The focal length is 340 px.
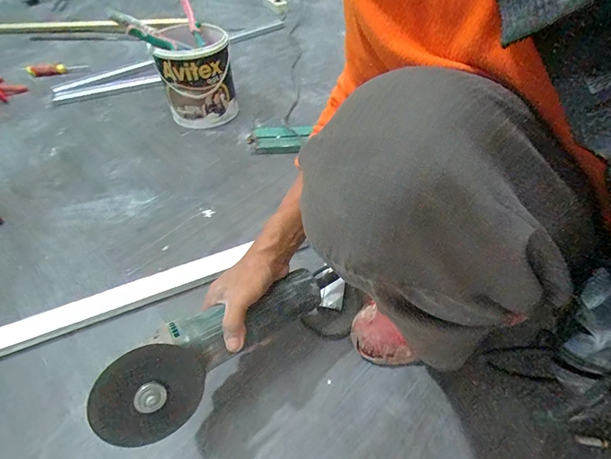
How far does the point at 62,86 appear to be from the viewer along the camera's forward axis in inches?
41.39

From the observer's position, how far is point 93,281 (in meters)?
0.603

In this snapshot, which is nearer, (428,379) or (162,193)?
(428,379)

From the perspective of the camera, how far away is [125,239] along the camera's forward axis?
0.650 metres

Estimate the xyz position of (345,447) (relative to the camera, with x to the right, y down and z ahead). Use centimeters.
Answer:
(4.9, 26.7, 42.2)

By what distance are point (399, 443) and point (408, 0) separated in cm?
46.2

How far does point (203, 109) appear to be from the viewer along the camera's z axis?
85.5 cm

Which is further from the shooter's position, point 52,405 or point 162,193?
point 162,193

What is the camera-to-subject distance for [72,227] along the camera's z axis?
2.213 ft

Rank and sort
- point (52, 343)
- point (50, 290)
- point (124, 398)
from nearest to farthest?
point (124, 398)
point (52, 343)
point (50, 290)

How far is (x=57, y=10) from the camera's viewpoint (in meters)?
1.266

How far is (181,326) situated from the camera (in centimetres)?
37.7

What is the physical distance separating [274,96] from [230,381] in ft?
2.607

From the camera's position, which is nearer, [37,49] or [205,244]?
[205,244]

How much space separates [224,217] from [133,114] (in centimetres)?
51.3

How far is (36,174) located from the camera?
0.791m

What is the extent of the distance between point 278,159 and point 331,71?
0.492 m

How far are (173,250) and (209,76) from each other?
43.4 centimetres

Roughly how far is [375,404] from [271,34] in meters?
1.272

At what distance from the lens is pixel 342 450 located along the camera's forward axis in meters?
0.420

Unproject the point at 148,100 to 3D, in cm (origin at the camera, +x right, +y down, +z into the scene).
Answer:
(-44.5, -36.4, 97.4)

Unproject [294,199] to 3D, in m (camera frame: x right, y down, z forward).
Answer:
(-0.014, -0.037, 0.426)

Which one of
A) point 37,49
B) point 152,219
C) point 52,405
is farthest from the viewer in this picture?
point 37,49
